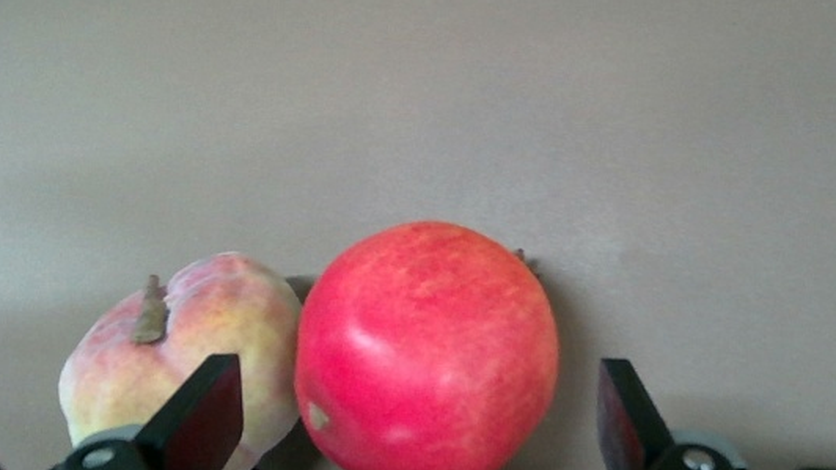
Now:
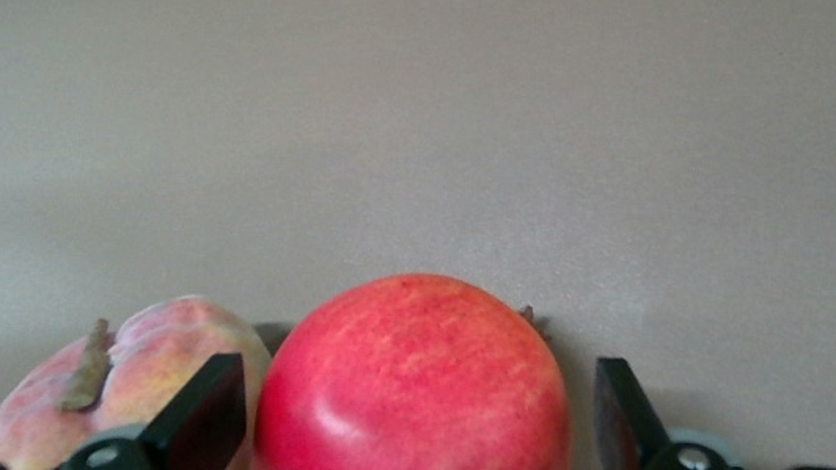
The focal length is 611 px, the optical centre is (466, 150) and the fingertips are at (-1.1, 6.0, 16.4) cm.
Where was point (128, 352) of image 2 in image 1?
[182, 298]
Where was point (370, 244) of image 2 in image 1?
[379, 204]
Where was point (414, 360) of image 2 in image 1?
[426, 286]
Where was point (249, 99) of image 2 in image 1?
[261, 81]
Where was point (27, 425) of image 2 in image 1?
[109, 355]
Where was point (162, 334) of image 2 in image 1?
[210, 282]
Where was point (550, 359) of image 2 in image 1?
[539, 288]
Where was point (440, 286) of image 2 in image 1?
[445, 230]
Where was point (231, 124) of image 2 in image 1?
[247, 104]
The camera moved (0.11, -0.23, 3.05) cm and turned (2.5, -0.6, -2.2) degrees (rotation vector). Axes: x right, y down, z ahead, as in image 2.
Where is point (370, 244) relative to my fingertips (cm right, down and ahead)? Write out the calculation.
Match in image 1: (379, 204)
Lens distortion: small
Without the rotation = (379, 204) rotated by (-2.5, 0.6, 2.2) degrees = (383, 228)
Parallax in y = 228 - 244 = -16 px
Pixels from centre = 228 - 150 = 78 px
Depth = (focal length * move down - pixels from centre * move ahead) / parallax = (611 * (-0.23) - 78 * 3.05) / (-16) = (-140.53 - 237.9) / (-16) = -378.43 / (-16) = 23.7 cm
Right of the camera = (x - centre x) * depth / focal length = (370 - 466) * 23.7 / 611 = -3.7 cm
Down from the camera = (y - centre y) * depth / focal length = (244 - 150) * 23.7 / 611 = 3.6 cm
From the fingertips = (right, down, depth) - fingertips = (-3.7, 3.6, 23.7) - (-1.1, 6.0, 16.4) = (-2.6, -2.4, 7.3) cm
Between the fingers? no
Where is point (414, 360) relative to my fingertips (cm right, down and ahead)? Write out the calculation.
Match in image 1: (426, 286)
Lens distortion: small
Without the rotation = (426, 286) rotated by (-2.5, 0.6, 2.2) degrees = (426, 313)
Parallax in y = 313 - 360 = -47 px
Pixels from centre = 313 - 150 = 163 px
Depth = (focal length * move down - pixels from centre * move ahead) / parallax = (611 * (-0.23) - 163 * 3.05) / (-47) = (-140.53 - 497.15) / (-47) = -637.68 / (-47) = 13.6 cm
Right of the camera = (x - centre x) * depth / focal length = (414 - 466) * 13.6 / 611 = -1.2 cm
Down from the camera = (y - centre y) * depth / focal length = (360 - 150) * 13.6 / 611 = 4.7 cm
From the fingertips = (right, down, depth) - fingertips = (-1.2, 4.7, 13.6) - (-1.1, 6.0, 16.4) = (-0.1, -1.3, -2.8) cm
Between the fingers? maybe
